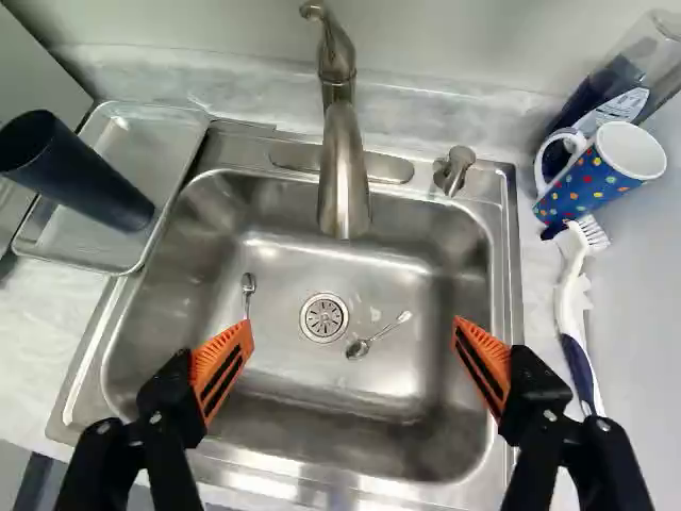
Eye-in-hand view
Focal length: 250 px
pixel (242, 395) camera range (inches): 16.4
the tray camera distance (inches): 19.0
